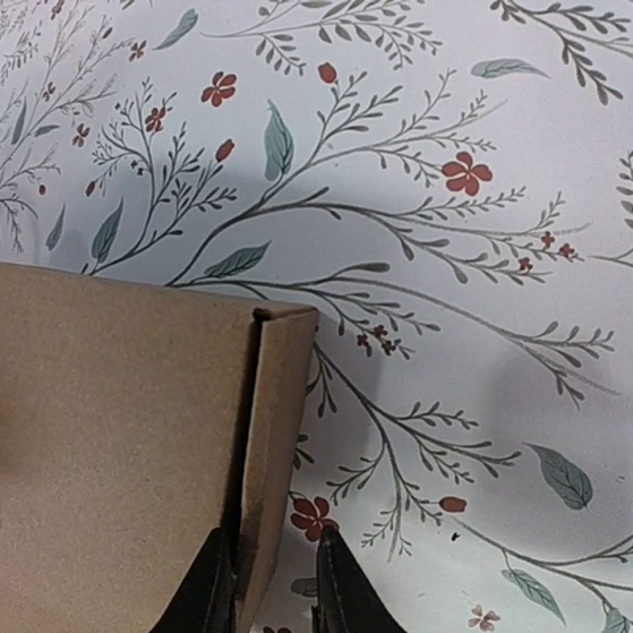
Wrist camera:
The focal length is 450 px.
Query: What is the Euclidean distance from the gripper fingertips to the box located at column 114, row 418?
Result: 1.9 in.
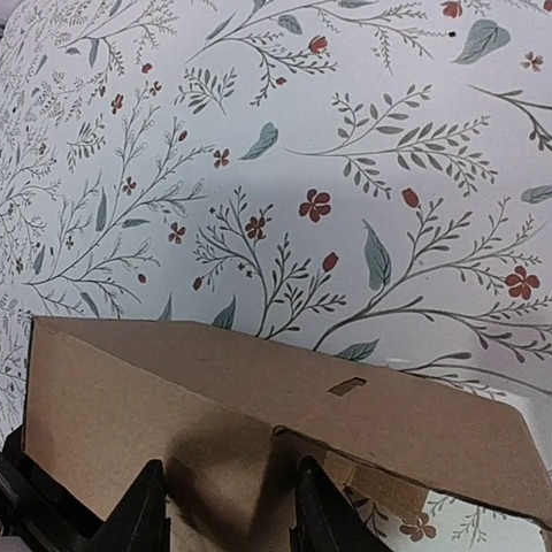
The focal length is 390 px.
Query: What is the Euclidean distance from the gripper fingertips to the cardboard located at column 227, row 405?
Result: 0.9 in.
